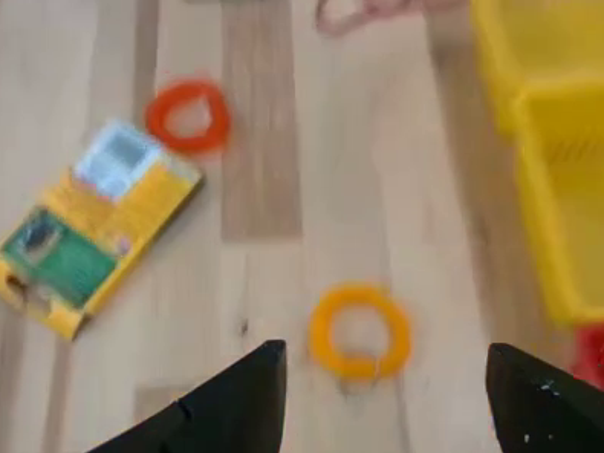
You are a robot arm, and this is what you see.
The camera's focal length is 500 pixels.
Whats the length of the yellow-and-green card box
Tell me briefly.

The length of the yellow-and-green card box is about 11.6 centimetres.

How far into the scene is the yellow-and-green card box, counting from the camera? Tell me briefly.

The yellow-and-green card box has a depth from the camera of 26.1 centimetres.

